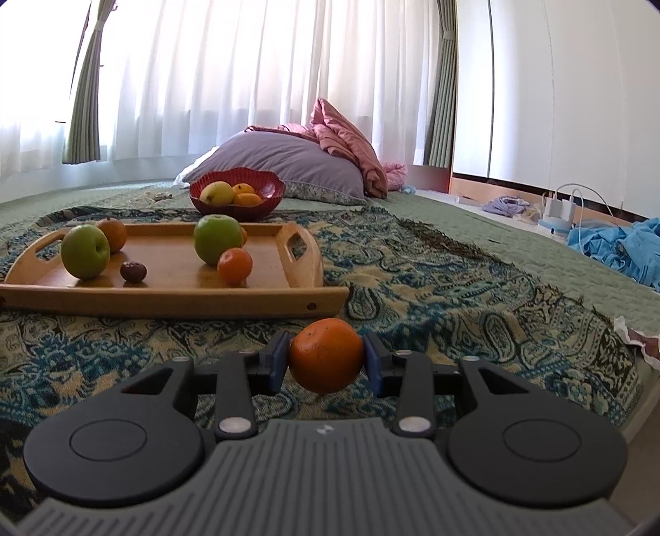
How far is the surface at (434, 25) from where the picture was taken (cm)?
Its depth is about 152 centimeters.

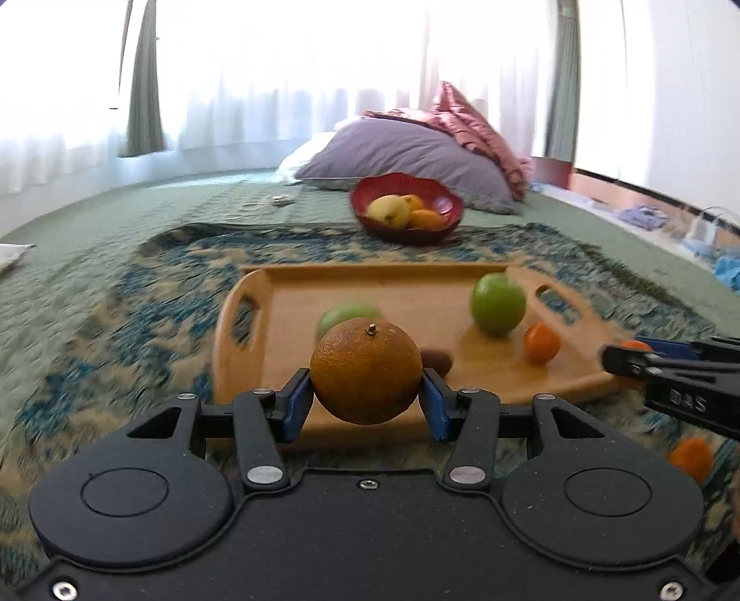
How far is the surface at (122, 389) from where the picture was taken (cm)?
Its depth is about 22 centimeters.

